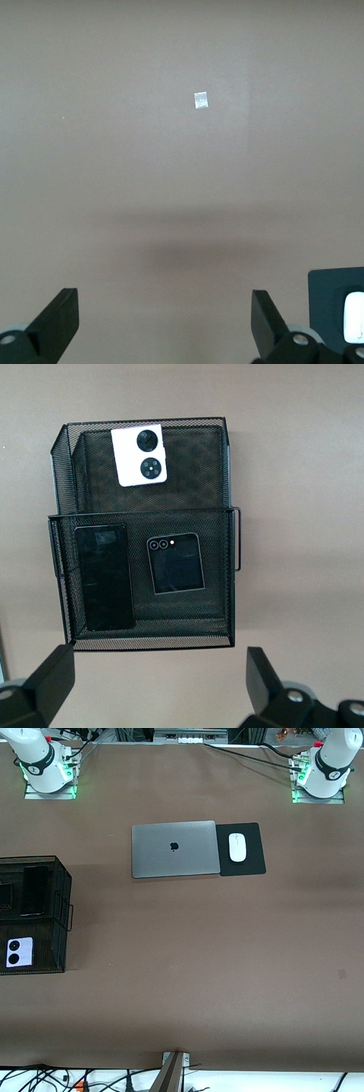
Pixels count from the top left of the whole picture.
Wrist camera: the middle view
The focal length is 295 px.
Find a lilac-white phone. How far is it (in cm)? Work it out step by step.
Location: (139, 455)
Endpoints: (136, 427), (144, 483)
Apparent span = sqrt((144 - 136)^2 + (483 - 427)^2) = 57 px
Actual span ≈ 8.3 cm
Depth = focal length * actual span / apparent span = 295 * 8.3 / 57 = 43.0 cm
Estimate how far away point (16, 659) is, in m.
0.602
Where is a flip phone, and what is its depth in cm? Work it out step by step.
Location: (176, 562)
Endpoints: (171, 535), (179, 591)
Apparent span = sqrt((179 - 171)^2 + (591 - 535)^2) = 57 px
Actual span ≈ 7.9 cm
Depth = focal length * actual span / apparent span = 295 * 7.9 / 57 = 40.9 cm
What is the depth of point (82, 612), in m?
0.464
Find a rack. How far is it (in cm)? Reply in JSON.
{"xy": [199, 478], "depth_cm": 52.3}
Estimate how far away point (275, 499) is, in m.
0.528
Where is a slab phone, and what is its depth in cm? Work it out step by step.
Location: (103, 576)
Endpoints: (100, 525), (109, 629)
Apparent span = sqrt((109 - 100)^2 + (629 - 525)^2) = 104 px
Actual span ≈ 15.7 cm
Depth = focal length * actual span / apparent span = 295 * 15.7 / 104 = 44.5 cm
